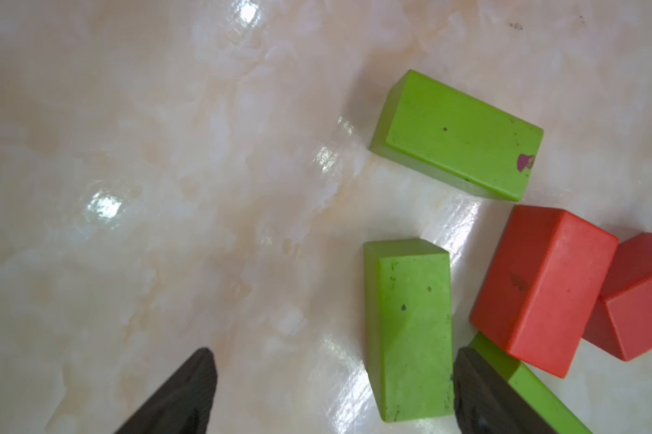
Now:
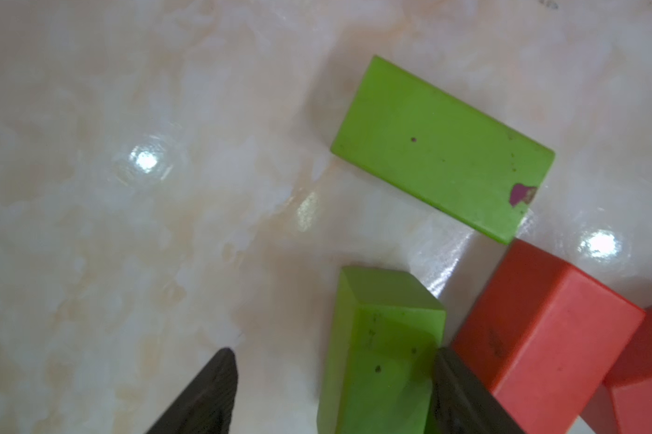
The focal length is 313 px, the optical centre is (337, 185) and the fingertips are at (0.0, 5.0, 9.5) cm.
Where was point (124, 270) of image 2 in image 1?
[193, 275]
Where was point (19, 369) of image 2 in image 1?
[91, 387]
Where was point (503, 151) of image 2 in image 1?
[508, 131]
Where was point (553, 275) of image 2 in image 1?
[553, 220]
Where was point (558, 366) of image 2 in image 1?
[567, 288]
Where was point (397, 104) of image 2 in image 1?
[431, 103]
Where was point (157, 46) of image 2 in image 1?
[213, 76]
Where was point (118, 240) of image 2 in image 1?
[186, 248]
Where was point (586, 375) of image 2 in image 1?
[587, 292]
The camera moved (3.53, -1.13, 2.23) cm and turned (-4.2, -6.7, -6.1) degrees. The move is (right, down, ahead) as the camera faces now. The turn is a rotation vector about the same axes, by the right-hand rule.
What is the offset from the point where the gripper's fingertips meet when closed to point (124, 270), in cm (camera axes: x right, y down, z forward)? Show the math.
Match in image 1: (193, 275)
Lens distortion: small
Without the rotation = (193, 275) rotated by (4.2, 6.7, 6.1) degrees = (230, 234)
Shift in x = 230 - 124 = 106 px
Pixels from centre = 230 - 337 = -107 px
Depth = (focal length * move right - pixels from centre * move ahead) / shift = (313 * 3.53 - (-107) * 2.23) / 106 = (1104.89 - (-238.61)) / 106 = 1343.5 / 106 = 12.7 cm
Right of the camera ~ -8.7 cm
Down from the camera ~ 3.2 cm
From the fingertips = (right, down, depth) - fingertips = (-8.7, 3.2, 12.7) - (0.0, 5.0, 9.5) = (-8.7, -1.8, 3.2) cm
Would the fingertips close on that exact spot? no
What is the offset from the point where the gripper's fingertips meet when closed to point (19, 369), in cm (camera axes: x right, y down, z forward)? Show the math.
Match in image 1: (91, 387)
Lens distortion: small
Without the rotation = (91, 387) rotated by (4.2, 6.7, 6.1) degrees = (137, 320)
Shift in x = 137 - 19 = 118 px
Pixels from centre = 137 - 337 = -200 px
Depth = (focal length * move right - pixels from centre * move ahead) / shift = (313 * 3.53 - (-200) * 2.23) / 118 = (1104.89 - (-446)) / 118 = 1550.89 / 118 = 13.1 cm
Right of the camera ~ -13.3 cm
Down from the camera ~ 7.2 cm
From the fingertips = (right, down, depth) - fingertips = (-13.3, 7.2, 13.1) - (0.0, 5.0, 9.5) = (-13.3, 2.2, 3.6) cm
Would the fingertips close on that exact spot? no
